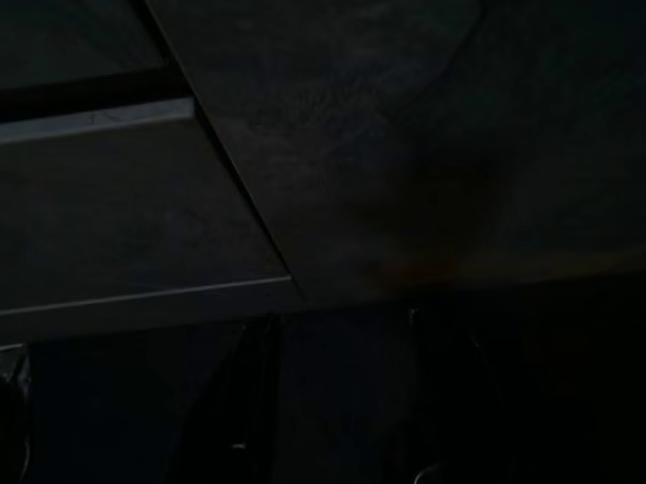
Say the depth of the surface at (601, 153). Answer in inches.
7
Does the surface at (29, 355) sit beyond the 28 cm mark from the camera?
Yes
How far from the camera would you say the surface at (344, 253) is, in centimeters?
30
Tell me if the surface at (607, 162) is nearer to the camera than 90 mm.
No
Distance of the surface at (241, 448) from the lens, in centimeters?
7
